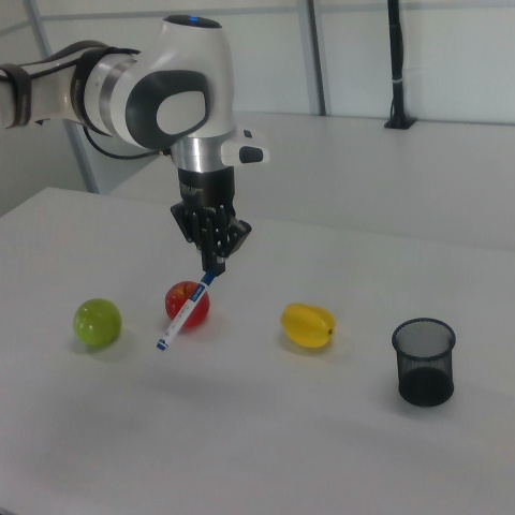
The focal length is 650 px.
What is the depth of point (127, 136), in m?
0.740
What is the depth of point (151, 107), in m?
0.713
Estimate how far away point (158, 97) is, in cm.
71.3
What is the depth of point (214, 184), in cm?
85.8
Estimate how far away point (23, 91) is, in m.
0.710
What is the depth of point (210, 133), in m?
0.814
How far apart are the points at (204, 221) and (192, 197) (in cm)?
4.7
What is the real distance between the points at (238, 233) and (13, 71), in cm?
33.5
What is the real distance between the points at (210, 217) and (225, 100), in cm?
16.9
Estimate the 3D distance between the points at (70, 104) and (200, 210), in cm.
22.6
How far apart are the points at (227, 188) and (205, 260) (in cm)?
13.6
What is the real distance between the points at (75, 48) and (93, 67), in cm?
5.6
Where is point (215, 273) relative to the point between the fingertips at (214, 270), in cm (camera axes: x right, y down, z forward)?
0.4, 0.3, -1.6
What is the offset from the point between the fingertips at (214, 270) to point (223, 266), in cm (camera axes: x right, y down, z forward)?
1.6, -0.7, -1.5
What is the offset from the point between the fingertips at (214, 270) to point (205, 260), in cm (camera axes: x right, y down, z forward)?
-1.1, -1.6, -1.4
